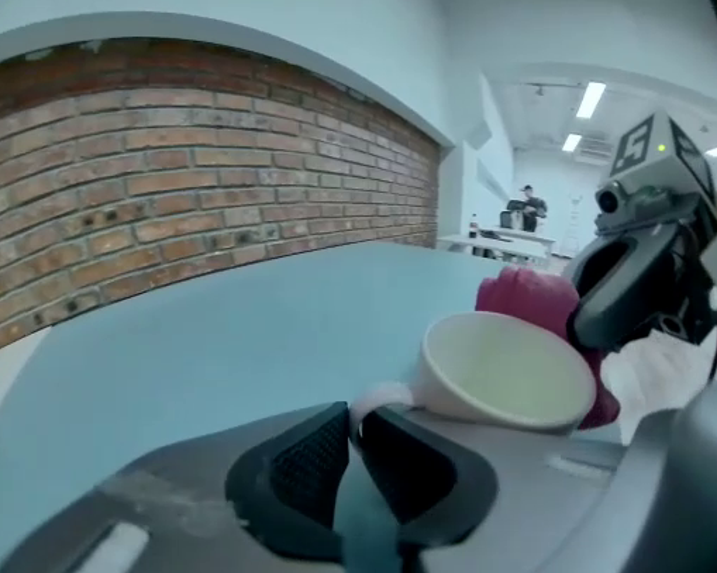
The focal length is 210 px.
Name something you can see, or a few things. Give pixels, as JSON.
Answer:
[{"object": "white handle", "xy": [375, 397]}, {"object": "mug", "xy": [510, 373]}]

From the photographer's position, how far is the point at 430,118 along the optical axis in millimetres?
972

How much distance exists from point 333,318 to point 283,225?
484mm

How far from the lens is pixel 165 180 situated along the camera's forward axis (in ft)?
1.223

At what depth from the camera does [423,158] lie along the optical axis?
1.230 metres

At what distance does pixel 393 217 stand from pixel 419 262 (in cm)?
59.7

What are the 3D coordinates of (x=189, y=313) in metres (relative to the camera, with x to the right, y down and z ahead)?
(-0.291, 0.045, 0.302)

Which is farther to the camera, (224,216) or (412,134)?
(412,134)

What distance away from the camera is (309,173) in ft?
2.240

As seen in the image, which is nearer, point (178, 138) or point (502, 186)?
point (178, 138)

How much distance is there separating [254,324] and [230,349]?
2.45 inches

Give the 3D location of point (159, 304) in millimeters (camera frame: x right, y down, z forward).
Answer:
(-401, 34, 328)

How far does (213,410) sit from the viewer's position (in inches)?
5.58

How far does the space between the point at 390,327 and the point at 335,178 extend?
702 mm

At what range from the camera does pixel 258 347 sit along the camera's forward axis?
0.231 meters

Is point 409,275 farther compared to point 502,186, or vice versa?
point 502,186

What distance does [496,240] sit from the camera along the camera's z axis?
3.961 ft

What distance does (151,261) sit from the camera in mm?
389
